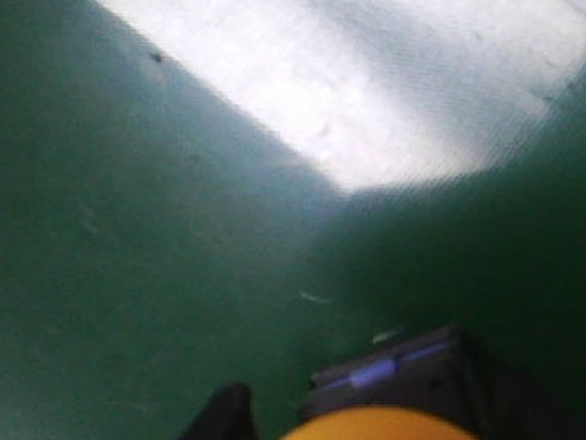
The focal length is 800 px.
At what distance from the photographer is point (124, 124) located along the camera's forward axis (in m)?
0.17

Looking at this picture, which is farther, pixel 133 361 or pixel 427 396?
pixel 133 361

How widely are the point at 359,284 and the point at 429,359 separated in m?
0.04

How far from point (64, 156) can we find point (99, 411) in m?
0.05

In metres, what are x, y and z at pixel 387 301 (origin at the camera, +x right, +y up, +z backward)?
(0.019, -0.017, -0.162)

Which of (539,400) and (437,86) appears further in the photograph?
(437,86)

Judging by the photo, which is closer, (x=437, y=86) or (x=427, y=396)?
(x=427, y=396)

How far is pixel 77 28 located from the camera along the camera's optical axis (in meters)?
0.17

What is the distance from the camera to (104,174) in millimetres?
173

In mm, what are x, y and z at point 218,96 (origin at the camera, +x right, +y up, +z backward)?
(-15, 26, -168)

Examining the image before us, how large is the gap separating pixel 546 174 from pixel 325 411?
72 millimetres

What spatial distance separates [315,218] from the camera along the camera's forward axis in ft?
0.54

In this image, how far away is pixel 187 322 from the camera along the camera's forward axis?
0.17 m

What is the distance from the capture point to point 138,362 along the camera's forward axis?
17.1 centimetres

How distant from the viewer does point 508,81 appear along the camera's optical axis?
15.7 centimetres

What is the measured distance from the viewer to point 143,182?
171 mm

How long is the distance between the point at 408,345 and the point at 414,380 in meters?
0.02

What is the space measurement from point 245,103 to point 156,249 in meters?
0.04

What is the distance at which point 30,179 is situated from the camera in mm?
176

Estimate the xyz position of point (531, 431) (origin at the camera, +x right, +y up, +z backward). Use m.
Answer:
(0.029, -0.025, -0.094)

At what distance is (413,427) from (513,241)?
7.3 cm
